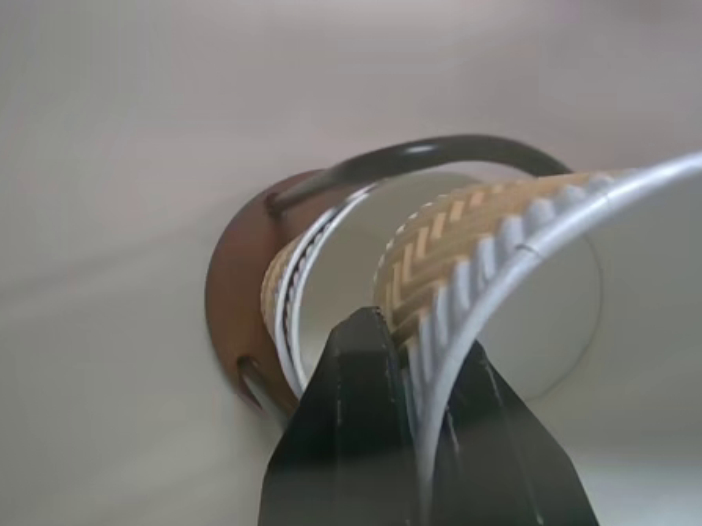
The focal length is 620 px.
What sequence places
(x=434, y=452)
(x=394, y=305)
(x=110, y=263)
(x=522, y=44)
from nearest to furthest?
1. (x=434, y=452)
2. (x=394, y=305)
3. (x=110, y=263)
4. (x=522, y=44)

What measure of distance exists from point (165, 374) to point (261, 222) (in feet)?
0.228

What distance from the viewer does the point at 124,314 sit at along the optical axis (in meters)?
0.232

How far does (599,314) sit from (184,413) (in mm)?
167

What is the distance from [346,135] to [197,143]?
0.201 feet

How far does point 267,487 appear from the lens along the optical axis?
6.1 cm

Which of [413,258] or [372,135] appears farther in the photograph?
[372,135]

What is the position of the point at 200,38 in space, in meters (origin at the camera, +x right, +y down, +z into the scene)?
(-0.060, -0.089, 0.243)

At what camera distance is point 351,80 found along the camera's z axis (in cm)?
26.1

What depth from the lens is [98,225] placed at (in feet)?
0.755

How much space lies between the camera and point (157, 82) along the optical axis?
23.8 centimetres

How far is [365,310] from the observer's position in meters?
0.086

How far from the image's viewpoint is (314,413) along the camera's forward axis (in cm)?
6.5

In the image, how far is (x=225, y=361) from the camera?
240 millimetres

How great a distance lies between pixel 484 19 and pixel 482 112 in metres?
0.043

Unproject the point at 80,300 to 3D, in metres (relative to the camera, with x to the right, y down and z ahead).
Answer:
(-0.101, 0.014, 0.228)

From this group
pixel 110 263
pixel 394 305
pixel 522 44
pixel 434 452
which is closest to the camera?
pixel 434 452

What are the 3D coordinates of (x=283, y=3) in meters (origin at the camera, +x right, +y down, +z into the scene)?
(-0.028, -0.106, 0.253)

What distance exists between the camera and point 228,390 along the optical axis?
0.800 ft

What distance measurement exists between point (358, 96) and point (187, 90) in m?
0.070

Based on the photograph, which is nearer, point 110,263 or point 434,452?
point 434,452

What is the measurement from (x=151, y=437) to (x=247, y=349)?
0.050 meters
